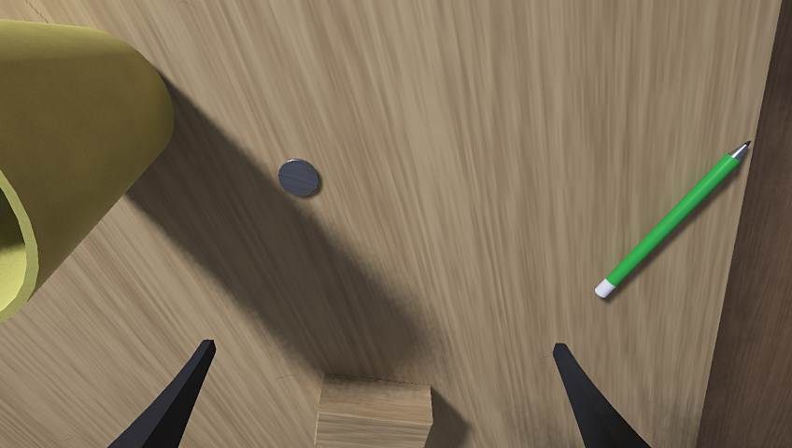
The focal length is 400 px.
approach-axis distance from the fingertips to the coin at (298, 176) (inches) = 4.5
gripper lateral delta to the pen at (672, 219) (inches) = right by 6.0
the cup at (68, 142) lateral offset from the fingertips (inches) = left by 3.7
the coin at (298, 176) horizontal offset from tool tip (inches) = left by 1.9
